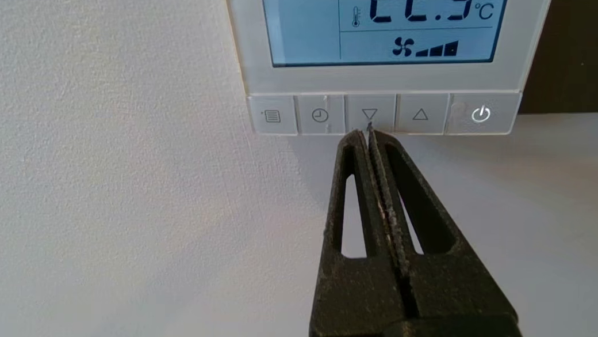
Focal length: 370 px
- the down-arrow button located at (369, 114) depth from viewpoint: 12.0 cm
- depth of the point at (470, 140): 13.9 cm
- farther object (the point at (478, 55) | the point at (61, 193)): The point at (61, 193)
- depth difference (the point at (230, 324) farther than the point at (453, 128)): 11.4 cm
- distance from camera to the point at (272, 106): 12.2 cm
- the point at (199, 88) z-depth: 14.1 cm
